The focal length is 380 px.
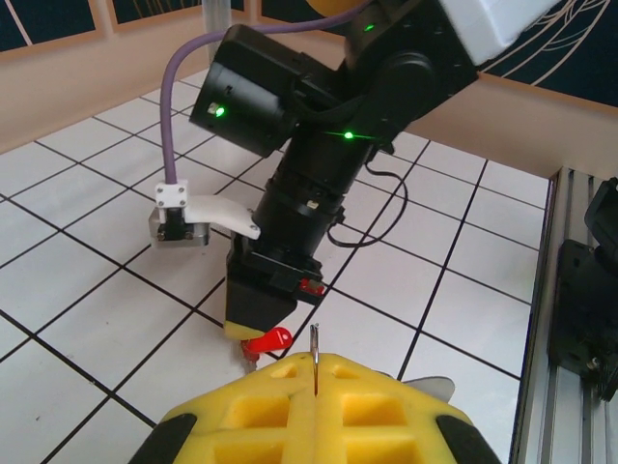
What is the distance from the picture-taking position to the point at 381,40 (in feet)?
0.658

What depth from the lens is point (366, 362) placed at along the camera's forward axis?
1.148 ft

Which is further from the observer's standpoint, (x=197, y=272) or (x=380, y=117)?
(x=197, y=272)

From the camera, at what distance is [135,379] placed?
1.050 feet

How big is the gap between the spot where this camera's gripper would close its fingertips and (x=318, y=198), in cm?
18.1

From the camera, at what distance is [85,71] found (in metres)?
0.625

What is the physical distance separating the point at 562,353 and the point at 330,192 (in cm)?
28.6

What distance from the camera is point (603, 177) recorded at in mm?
623

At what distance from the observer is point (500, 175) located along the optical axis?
60.5 centimetres

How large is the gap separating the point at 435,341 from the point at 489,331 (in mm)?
61

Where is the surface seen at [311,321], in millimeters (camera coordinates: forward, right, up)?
(377, 4, -86)

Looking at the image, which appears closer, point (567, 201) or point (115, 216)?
point (115, 216)

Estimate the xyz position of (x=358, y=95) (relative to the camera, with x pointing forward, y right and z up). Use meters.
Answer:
(0.220, 0.030, 0.080)

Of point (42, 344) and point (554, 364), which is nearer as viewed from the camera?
point (42, 344)

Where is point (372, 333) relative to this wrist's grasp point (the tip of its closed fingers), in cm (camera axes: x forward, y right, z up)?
(27.9, 6.2, -6.2)

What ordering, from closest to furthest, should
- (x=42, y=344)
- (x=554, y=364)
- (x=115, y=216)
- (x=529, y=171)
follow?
(x=42, y=344)
(x=554, y=364)
(x=115, y=216)
(x=529, y=171)

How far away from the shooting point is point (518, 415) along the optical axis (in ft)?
1.070

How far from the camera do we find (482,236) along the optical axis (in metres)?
0.493

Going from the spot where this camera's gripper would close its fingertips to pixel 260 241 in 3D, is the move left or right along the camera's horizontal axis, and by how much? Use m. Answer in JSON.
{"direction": "left", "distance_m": 0.035}

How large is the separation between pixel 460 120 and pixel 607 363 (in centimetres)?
46.7

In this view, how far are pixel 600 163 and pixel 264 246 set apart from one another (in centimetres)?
62.6

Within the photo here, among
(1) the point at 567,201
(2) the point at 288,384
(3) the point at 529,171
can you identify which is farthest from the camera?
(3) the point at 529,171

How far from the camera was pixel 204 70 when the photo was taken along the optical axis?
33.25 inches

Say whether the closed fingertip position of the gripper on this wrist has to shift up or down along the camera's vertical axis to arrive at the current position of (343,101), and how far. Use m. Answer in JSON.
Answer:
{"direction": "up", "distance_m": 0.114}

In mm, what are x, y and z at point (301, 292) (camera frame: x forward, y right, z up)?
(275, -4, -42)

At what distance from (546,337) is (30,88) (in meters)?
0.751

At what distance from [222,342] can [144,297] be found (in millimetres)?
97
